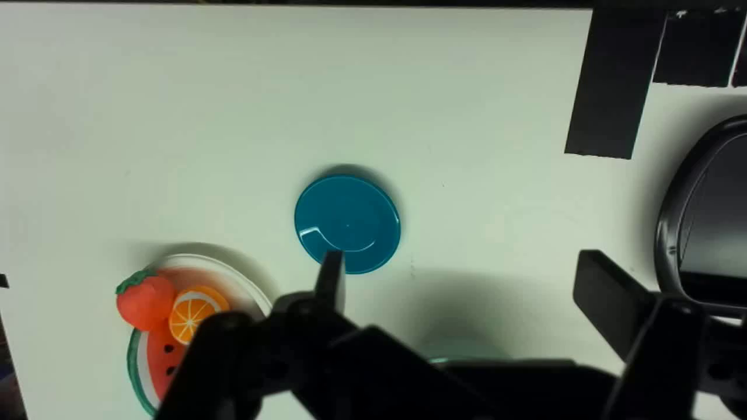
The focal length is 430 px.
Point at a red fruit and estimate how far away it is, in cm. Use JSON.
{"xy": [146, 292], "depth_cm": 39.5}
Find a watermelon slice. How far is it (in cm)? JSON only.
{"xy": [154, 349], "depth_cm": 42.4}
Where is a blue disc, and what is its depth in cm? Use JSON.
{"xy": [346, 212], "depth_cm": 38.7}
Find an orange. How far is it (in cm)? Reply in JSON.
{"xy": [198, 302], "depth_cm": 41.3}
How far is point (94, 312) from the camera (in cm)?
48.7
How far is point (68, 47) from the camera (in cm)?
39.6
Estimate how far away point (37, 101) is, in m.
0.419
